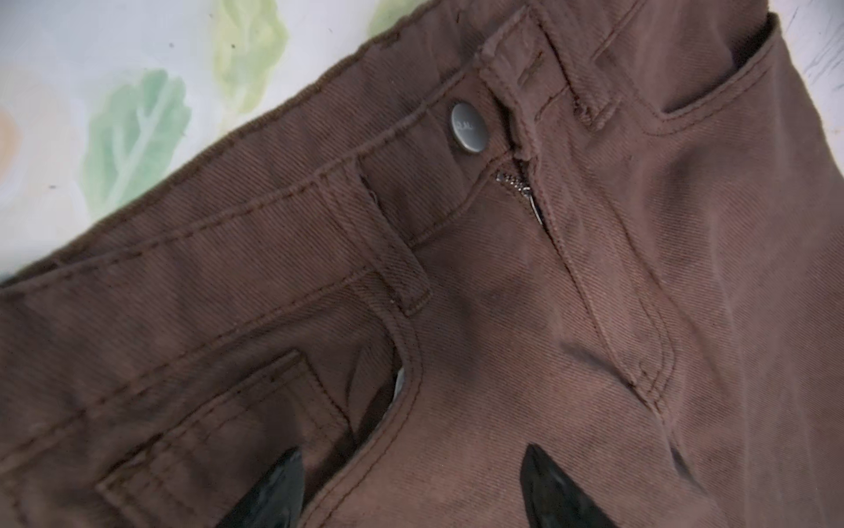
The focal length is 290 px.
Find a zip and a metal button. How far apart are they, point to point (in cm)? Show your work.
Zip: at (519, 183), depth ~ 11.9 cm
Metal button: at (469, 126), depth ~ 11.1 cm
Difference across the image ~ 2.8 cm
Depth difference = 11.9 - 11.1 = 0.8 cm
Distance = sqrt(difference across the image**2 + depth difference**2) = sqrt(2.8**2 + 0.8**2) = 2.9 cm
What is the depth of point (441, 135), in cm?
10.8
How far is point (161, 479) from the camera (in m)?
0.084
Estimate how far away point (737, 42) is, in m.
0.149
